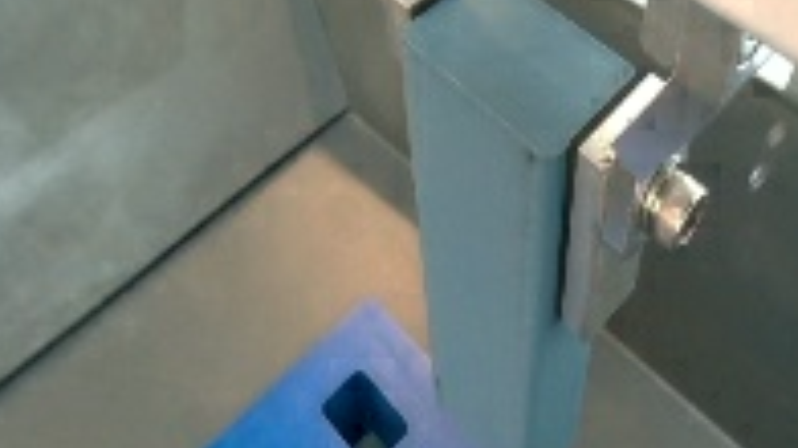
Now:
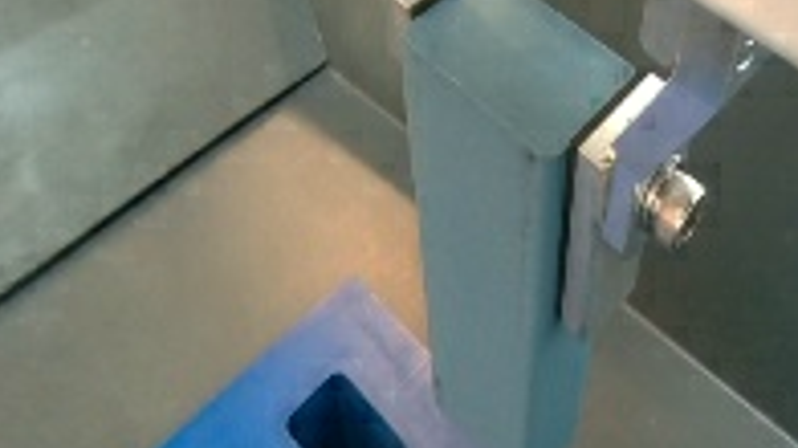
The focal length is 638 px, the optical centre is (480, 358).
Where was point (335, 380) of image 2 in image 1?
[357, 376]
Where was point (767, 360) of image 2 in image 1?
[690, 360]
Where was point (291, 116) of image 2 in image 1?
[318, 155]
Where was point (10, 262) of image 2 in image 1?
[103, 280]
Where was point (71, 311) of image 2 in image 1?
[151, 318]
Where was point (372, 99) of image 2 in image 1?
[385, 140]
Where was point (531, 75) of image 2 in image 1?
moved
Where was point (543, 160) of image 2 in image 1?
moved
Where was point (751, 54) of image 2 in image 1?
on the gripper
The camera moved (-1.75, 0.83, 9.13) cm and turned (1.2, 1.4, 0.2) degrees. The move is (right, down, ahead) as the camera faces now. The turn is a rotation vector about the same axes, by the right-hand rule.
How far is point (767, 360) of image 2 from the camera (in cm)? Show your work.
In image 1: (690, 360)
Lens distortion: small
Without the rotation = (690, 360) rotated by (-1.2, -1.4, -0.2) degrees = (673, 373)
Parallax in x = 673 - 767 = -94 px
Pixels from centre = 673 - 480 = 193 px
Depth = (focal length * move right - pixels from centre * move ahead) / parallax = (638 * (-1.75) - 193 * 9.13) / (-94) = (-1116.5 - 1762.09) / (-94) = -2878.59 / (-94) = 30.6 cm
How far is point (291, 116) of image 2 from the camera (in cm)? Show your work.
In image 1: (318, 155)
Lens distortion: small, but non-square pixels can throw off triangulation
Estimated depth: about 41.5 cm
